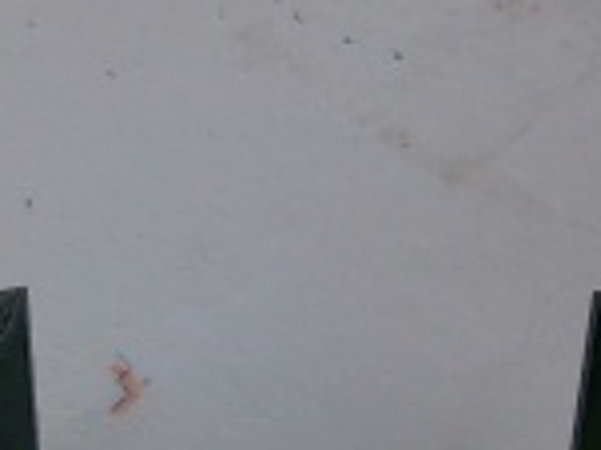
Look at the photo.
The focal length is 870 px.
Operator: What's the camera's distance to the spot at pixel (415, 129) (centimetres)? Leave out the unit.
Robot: 21.9
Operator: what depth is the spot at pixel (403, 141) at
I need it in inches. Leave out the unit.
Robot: 8.5
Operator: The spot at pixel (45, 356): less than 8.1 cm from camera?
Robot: Nope.
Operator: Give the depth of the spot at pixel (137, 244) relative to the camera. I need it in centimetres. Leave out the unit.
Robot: 18.7
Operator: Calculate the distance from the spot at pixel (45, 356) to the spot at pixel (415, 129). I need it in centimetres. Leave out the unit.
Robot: 10.6
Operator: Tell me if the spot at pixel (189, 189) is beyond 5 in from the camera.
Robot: Yep.
